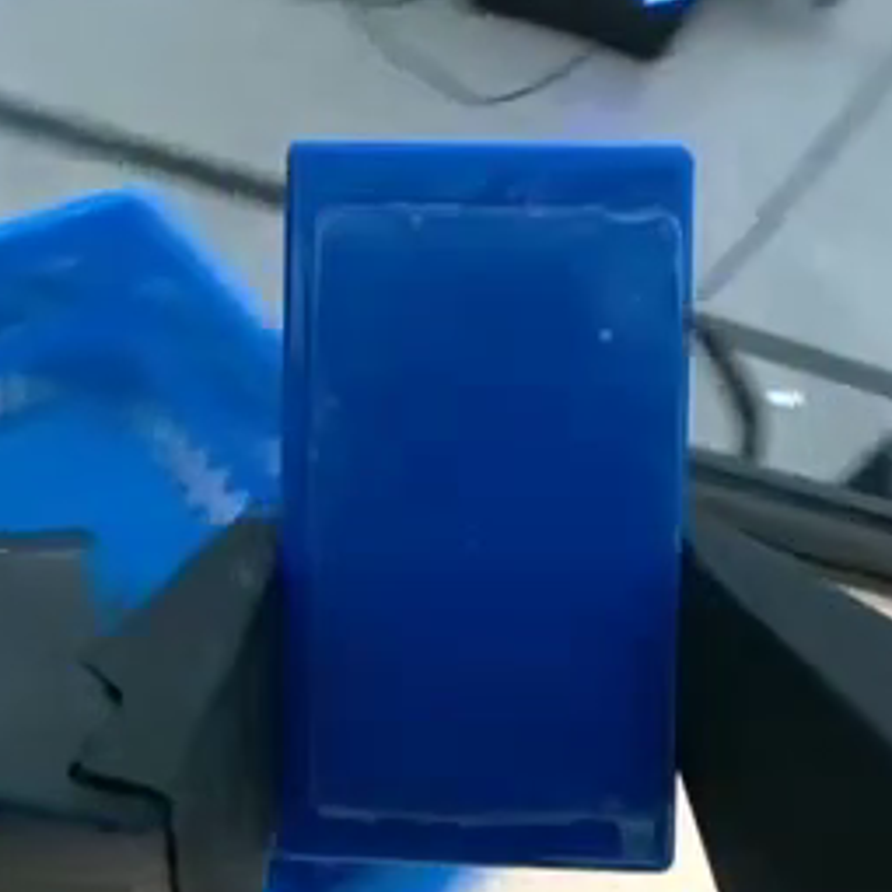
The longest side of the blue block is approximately 2.3 inches.
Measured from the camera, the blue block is 3.7 inches away.
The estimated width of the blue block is 1.3 inches.
